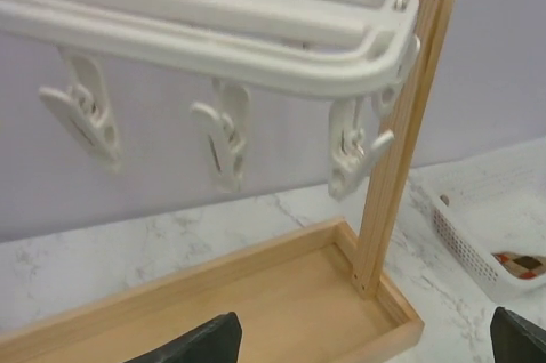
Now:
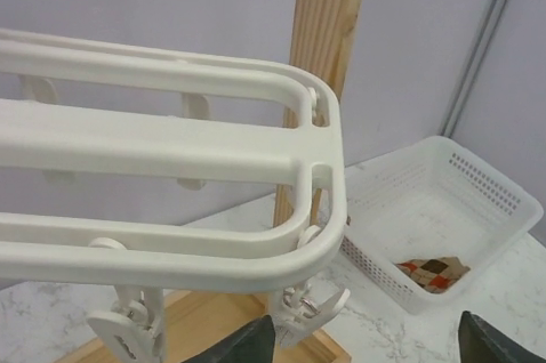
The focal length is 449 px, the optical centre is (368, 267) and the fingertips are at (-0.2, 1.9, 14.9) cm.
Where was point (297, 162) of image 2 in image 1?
[368, 27]
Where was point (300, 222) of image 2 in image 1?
[356, 54]
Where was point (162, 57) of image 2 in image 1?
out of view
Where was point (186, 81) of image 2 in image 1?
out of view
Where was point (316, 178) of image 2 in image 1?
[380, 37]
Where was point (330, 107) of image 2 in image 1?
[410, 2]
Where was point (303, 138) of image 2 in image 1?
[379, 15]
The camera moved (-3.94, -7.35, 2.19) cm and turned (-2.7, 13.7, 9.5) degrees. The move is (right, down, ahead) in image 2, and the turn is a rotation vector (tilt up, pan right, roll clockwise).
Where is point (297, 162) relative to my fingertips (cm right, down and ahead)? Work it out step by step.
In image 1: (368, 27)
Lens distortion: small
With the camera's turn undone = (368, 27) rotated by (2.7, -13.7, -9.5) degrees = (212, 1)
Disparity in y = 1 − 162 = -161 px
Pixels from centre = 1 − 267 = -266 px
Depth = (focal length × move down − pixels from centre × move ahead) ÷ disparity = (449 × (-7.35) − (-266) × 2.19) ÷ (-161) = (-3300.15 − (-582.54)) ÷ (-161) = -2717.61 ÷ (-161) = 16.9 cm
Right of the camera = (x − centre x) × depth ÷ focal length = (297 − 368) × 16.9 ÷ 449 = -2.7 cm
Down from the camera = (y − centre y) × depth ÷ focal length = (162 − 267) × 16.9 ÷ 449 = -4.0 cm
From the fingertips = (right, down, depth) − fingertips = (-2.7, -4.0, 16.9) − (-0.2, 1.9, 14.9) = (-2.5, -5.9, 2.0) cm
Between the fingers? no
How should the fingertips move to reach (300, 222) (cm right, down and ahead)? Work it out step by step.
In image 1: (356, 54)
Lens distortion: small
With the camera's turn undone = (356, 54) rotated by (2.7, -13.7, -9.5) degrees = (204, 31)
Disparity in y = 31 − 222 = -191 px
Pixels from centre = 31 − 267 = -236 px
Depth = (focal length × move down − pixels from centre × move ahead) ÷ disparity = (449 × (-7.35) − (-236) × 2.19) ÷ (-191) = (-3300.15 − (-516.84)) ÷ (-191) = -2783.31 ÷ (-191) = 14.6 cm
Right of the camera = (x − centre x) × depth ÷ focal length = (300 − 368) × 14.6 ÷ 449 = -2.2 cm
Down from the camera = (y − centre y) × depth ÷ focal length = (222 − 267) × 14.6 ÷ 449 = -1.5 cm
From the fingertips = (right, down, depth) − fingertips = (-2.2, -1.5, 14.6) − (-0.2, 1.9, 14.9) = (-2.0, -3.4, -0.3) cm
Between the fingers? no
